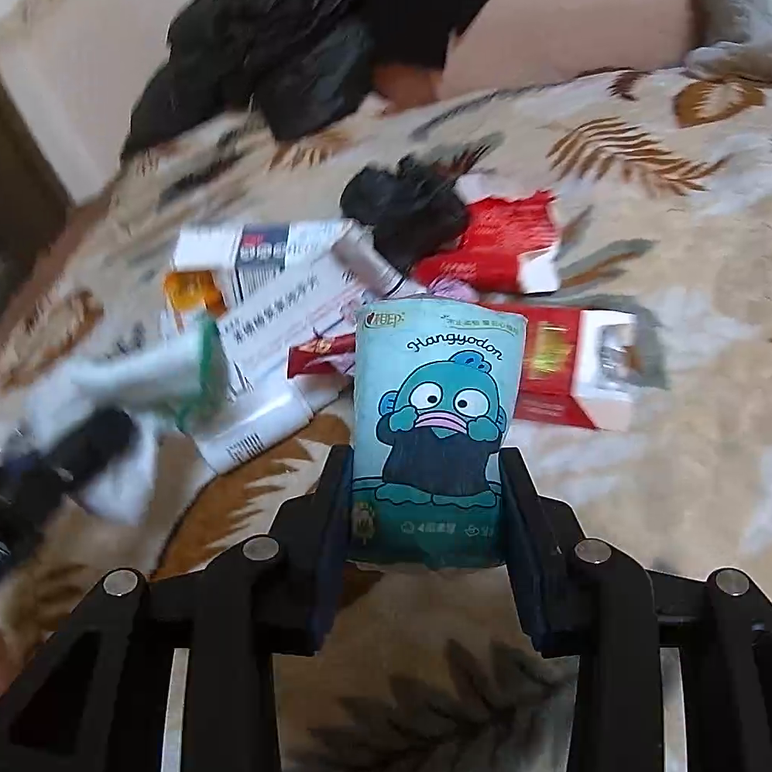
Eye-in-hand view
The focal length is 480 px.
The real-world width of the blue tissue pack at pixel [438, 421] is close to 3.7 cm.
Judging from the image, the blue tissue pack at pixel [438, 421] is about 6.7 cm long.
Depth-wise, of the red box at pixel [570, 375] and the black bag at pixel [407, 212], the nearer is the red box.
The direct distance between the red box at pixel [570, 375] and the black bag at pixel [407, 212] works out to 12.2 cm.
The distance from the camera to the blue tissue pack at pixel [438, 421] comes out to 11.4 cm.
